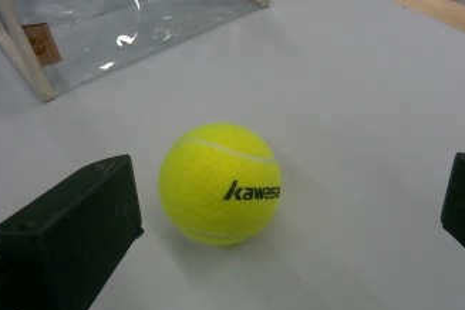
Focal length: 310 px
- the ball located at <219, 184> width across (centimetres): 6
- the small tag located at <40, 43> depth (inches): 9
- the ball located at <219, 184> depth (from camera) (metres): 0.14
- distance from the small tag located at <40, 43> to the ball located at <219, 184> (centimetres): 21
